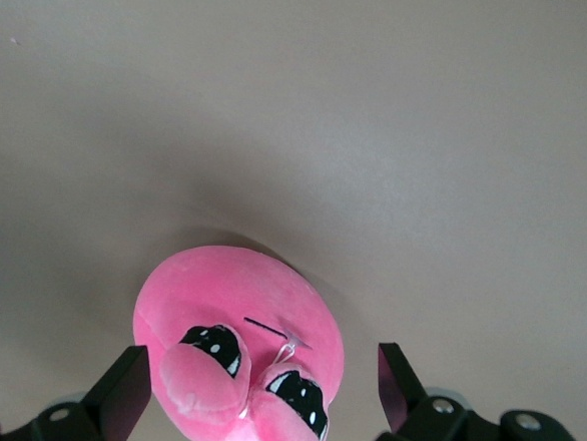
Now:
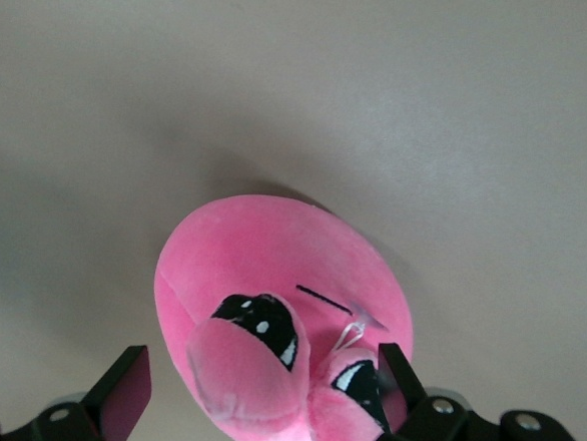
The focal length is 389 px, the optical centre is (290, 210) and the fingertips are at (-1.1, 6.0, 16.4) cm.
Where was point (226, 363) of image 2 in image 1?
[188, 373]
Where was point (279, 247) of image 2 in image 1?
[231, 288]
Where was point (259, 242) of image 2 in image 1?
[216, 285]
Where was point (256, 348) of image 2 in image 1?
[210, 363]
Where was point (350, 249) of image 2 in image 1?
[288, 287]
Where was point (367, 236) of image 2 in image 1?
[306, 274]
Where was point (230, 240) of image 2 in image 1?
[194, 284]
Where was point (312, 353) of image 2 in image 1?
[253, 366]
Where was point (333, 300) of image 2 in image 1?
[272, 327]
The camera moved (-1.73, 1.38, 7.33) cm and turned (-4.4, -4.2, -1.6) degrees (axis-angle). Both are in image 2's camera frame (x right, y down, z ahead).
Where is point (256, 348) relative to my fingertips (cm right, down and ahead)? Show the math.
In image 1: (210, 363)
Lens distortion: small
Corrected for the turn = (210, 363) rotated by (4.4, 4.2, 1.6) degrees = (237, 326)
Parallax in y = 326 − 348 = -22 px
Pixels from centre = 326 − 210 = 116 px
Depth = (focal length × move down − pixels from centre × move ahead) / parallax = (389 × 1.38 − 116 × 7.33) / (-22) = (536.82 − 850.28) / (-22) = -313.46 / (-22) = 14.2 cm
Right of the camera = (x − centre x) × depth / focal length = (256 − 290) × 14.2 / 389 = -1.2 cm
Down from the camera = (y − centre y) × depth / focal length = (348 − 210) × 14.2 / 389 = 5.0 cm
Offset = (right, down, depth) − fingertips = (-1.2, 5.0, 14.2) − (-1.1, 6.0, 16.4) = (-0.1, -1.0, -2.2) cm
Between the fingers? maybe
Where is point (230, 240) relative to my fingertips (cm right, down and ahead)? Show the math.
In image 1: (194, 284)
Lens distortion: small, but the shift is too small to rely on once the turn is undone
Depth ≈ 21.2 cm
Right of the camera = (x − centre x) × depth / focal length = (230 − 290) × 21.2 / 389 = -3.3 cm
Down from the camera = (y − centre y) × depth / focal length = (240 − 210) × 21.2 / 389 = 1.6 cm
Offset = (right, down, depth) − fingertips = (-3.3, 1.6, 21.2) − (-1.1, 6.0, 16.4) = (-2.2, -4.4, 4.8) cm
Between the fingers? no
